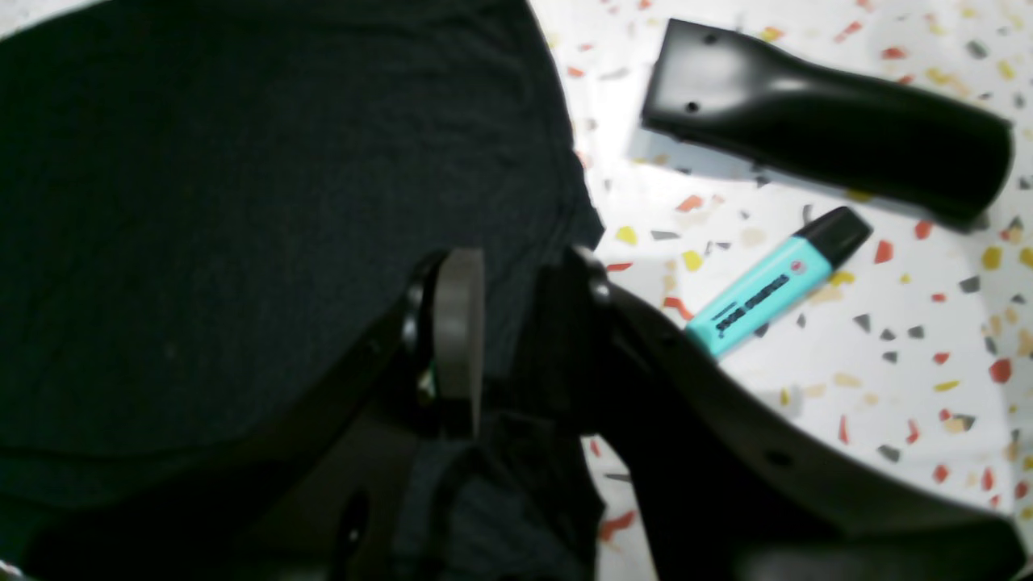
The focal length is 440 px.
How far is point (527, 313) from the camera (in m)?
0.235
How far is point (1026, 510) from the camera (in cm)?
19.7
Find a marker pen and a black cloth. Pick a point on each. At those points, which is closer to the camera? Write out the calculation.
Marker pen: pixel (816, 251), depth: about 21.4 cm
Black cloth: pixel (260, 146), depth: about 26.1 cm
Comparison: 21.4 < 26.1
Closer to the camera: marker pen
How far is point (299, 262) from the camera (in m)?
0.246
